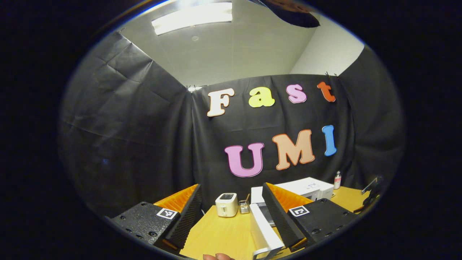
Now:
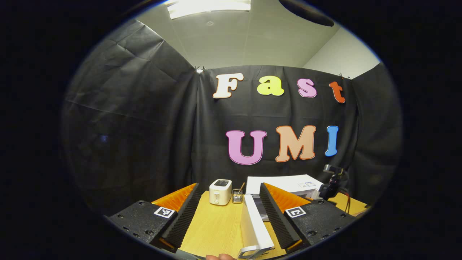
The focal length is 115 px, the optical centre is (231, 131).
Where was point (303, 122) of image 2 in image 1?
[297, 127]
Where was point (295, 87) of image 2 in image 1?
[285, 95]
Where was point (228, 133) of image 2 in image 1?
[226, 149]
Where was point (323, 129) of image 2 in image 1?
[318, 131]
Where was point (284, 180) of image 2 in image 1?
[287, 184]
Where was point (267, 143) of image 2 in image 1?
[266, 153]
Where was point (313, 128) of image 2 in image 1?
[308, 131]
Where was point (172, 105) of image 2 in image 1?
[169, 127]
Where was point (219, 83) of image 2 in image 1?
[212, 101]
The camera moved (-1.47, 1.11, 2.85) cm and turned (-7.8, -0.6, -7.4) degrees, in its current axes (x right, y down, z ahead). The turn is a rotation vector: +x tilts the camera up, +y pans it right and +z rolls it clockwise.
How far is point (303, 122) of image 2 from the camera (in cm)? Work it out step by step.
Same point in image 1: (297, 127)
Lens distortion: too large to triangulate
Depth ≈ 77.5 cm
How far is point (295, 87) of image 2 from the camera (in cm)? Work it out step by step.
Same point in image 1: (285, 95)
Lens distortion: too large to triangulate
Depth ≈ 84.3 cm
